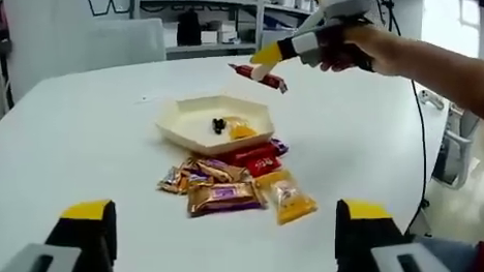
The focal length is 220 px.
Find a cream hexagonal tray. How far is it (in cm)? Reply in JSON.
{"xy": [181, 121], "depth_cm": 43.8}
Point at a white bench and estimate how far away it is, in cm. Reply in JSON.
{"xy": [43, 169], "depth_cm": 25.6}
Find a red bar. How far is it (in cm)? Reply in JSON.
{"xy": [270, 81], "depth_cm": 31.0}
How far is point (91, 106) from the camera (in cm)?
52.2
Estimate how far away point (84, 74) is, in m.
0.91
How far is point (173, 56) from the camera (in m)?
2.59
